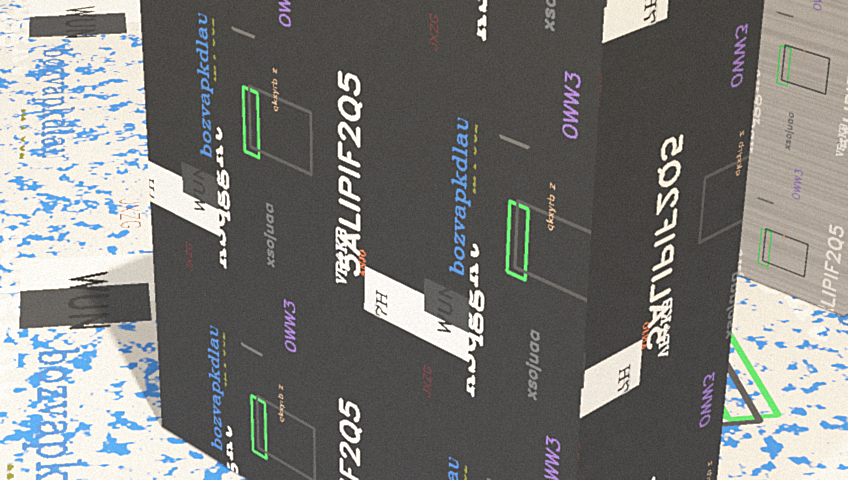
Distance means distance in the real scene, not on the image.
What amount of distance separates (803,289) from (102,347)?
250 millimetres

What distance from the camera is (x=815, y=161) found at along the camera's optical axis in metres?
0.70

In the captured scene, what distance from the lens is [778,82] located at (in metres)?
0.70

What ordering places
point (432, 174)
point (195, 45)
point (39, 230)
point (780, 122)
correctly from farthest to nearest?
point (39, 230) > point (780, 122) > point (195, 45) > point (432, 174)

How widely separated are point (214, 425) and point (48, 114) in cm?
28.6

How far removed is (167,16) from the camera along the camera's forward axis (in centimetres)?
56.6

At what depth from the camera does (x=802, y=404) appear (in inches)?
25.94

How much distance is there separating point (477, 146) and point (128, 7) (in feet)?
1.71

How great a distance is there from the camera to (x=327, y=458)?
580 millimetres

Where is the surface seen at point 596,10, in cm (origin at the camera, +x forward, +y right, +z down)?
(45.0, 3.9, -5.2)

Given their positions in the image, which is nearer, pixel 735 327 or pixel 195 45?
pixel 195 45

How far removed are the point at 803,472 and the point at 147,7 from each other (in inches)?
9.73

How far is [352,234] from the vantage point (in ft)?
1.76

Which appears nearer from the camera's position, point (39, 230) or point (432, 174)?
point (432, 174)

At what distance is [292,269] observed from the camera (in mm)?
562

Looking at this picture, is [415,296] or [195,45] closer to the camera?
[415,296]

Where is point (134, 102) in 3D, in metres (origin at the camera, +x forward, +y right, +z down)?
(0.875, -0.127, -0.060)

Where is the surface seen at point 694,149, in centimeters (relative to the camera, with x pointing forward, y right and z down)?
(49.4, 6.7, -2.2)

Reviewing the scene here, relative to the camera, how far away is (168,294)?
61.2cm

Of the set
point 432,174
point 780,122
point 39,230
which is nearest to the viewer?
point 432,174

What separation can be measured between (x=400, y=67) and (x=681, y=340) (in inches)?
4.02

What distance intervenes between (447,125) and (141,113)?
38.9 centimetres

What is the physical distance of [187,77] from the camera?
56.9 centimetres
